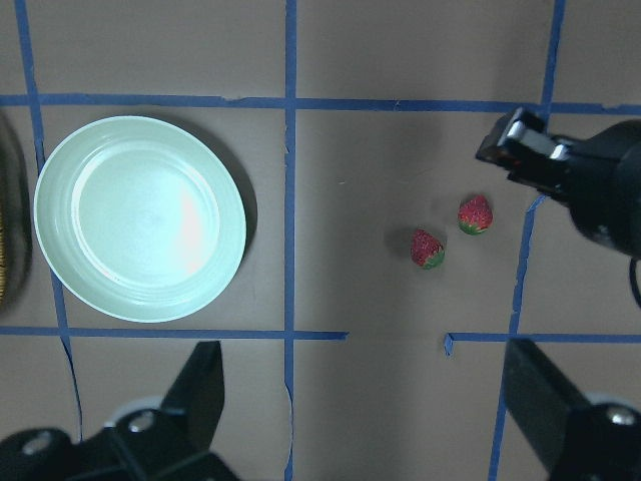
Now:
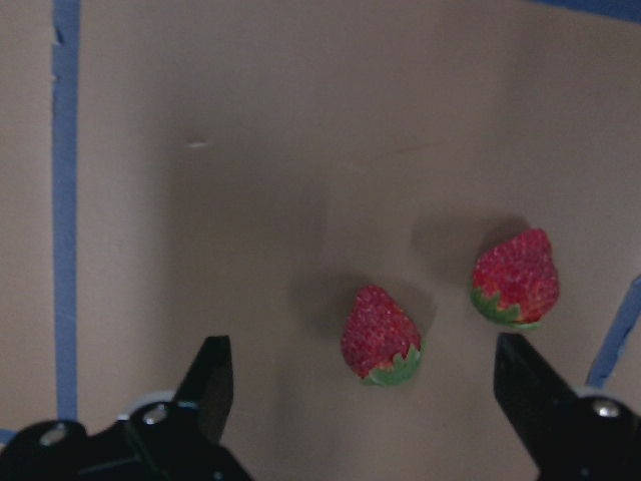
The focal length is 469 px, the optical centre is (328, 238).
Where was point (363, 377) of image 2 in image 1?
[421, 265]
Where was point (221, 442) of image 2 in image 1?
[359, 319]
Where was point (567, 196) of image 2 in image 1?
[489, 180]
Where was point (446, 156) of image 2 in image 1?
[439, 172]
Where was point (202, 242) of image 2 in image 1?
[346, 222]
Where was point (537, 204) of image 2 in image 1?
[478, 185]
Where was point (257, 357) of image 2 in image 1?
[372, 272]
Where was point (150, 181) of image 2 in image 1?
[324, 200]
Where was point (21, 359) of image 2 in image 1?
[267, 290]
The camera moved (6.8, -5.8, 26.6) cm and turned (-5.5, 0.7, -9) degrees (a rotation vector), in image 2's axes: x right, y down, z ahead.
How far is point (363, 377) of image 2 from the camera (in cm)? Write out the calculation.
Same point in image 1: (421, 265)
Lens distortion: small
Corrected for the turn = (421, 265) rotated by (5.5, -0.7, 9) degrees = (413, 234)
Disparity in y = 234 - 377 = -143 px
Pixels from centre = 234 - 238 = -4 px
Depth = (focal length * move down - pixels from centre * move ahead) / disparity = (469 * (-5.8) - (-4) * 26.6) / (-143) = (-2720.2 - (-106.4)) / (-143) = -2613.8 / (-143) = 18.3 cm
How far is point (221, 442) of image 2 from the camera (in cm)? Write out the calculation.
Same point in image 1: (359, 319)
Lens distortion: small
Corrected for the turn = (359, 319) rotated by (5.5, -0.7, 9) degrees = (344, 277)
Disparity in y = 277 - 442 = -165 px
Pixels from centre = 277 - 238 = 39 px
Depth = (focal length * move down - pixels from centre * move ahead) / disparity = (469 * (-5.8) - 39 * 26.6) / (-165) = (-2720.2 - 1037.4) / (-165) = -3757.6 / (-165) = 22.8 cm
